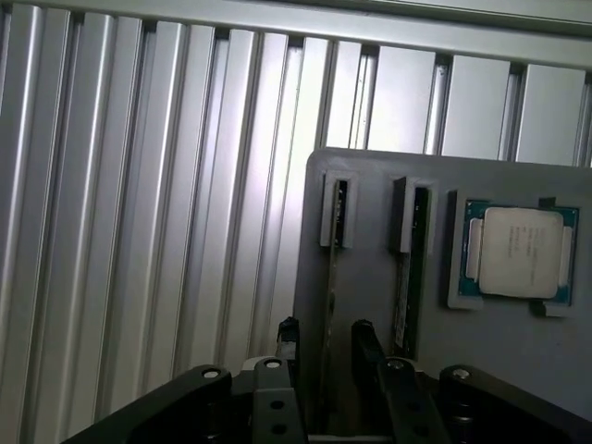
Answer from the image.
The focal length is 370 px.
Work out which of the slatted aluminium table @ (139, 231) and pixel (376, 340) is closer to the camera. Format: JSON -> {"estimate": "pixel (376, 340)"}
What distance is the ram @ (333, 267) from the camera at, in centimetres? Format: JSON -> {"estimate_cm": 17.0}
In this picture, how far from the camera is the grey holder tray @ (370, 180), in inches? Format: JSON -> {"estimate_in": 7.3}
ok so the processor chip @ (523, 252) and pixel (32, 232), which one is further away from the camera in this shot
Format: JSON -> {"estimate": "pixel (32, 232)"}
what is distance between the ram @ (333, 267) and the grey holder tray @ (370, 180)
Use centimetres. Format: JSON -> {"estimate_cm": 5.0}
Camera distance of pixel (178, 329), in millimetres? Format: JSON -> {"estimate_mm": 197}
